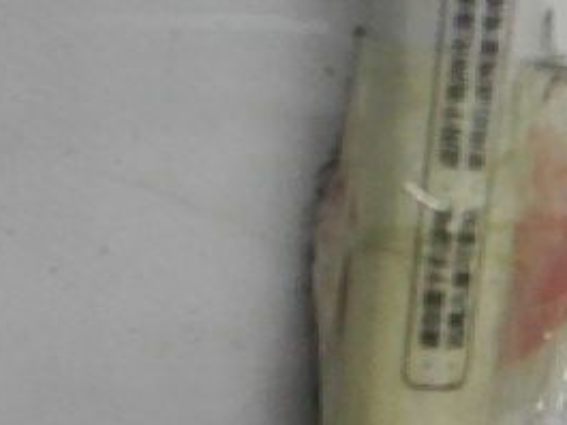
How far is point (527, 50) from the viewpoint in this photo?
9.4cm

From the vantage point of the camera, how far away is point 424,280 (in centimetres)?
9.2

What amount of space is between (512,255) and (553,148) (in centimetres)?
1.3

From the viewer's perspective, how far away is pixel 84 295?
11.2 centimetres

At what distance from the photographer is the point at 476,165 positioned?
0.298ft

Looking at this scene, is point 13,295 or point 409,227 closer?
point 409,227

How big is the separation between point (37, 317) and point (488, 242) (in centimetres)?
4.9

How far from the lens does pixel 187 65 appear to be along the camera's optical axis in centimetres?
10.7

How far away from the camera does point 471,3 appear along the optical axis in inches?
3.44

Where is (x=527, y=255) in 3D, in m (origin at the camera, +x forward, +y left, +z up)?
(0.100, -0.024, -0.004)

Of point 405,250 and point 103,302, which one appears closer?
point 405,250

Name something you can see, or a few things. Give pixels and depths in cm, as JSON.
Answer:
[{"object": "marker", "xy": [448, 240], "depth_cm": 9.2}]

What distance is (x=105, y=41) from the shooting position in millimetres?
106

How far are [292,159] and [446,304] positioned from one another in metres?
0.026

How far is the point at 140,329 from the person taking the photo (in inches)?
4.46

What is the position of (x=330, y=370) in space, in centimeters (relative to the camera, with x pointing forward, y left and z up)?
(10.0, -0.4, -1.5)

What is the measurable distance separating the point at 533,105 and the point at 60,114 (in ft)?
0.151
